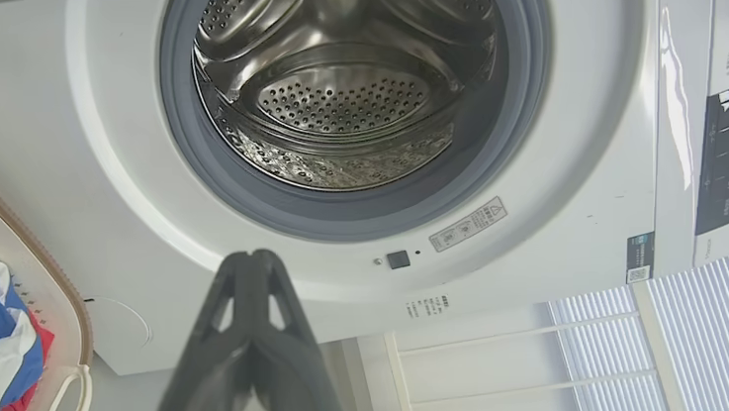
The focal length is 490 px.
Pixel (7, 111) is how far from the camera?
Answer:
around 42.6 centimetres
What's the depth to pixel (616, 268)?
Answer:
around 56.6 centimetres
Compute the depth of pixel (161, 228) in camera coordinates.
Answer:
around 51.5 centimetres
Pixel (36, 365) and pixel (7, 111): distance?
Answer:
around 24.8 centimetres
